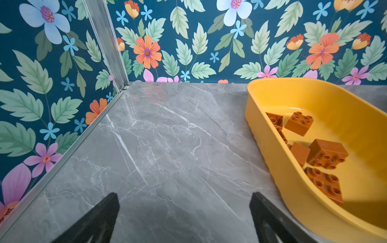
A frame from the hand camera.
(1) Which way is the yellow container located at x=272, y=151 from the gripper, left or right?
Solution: Right
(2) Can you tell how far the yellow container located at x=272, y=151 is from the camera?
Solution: 17.6 cm
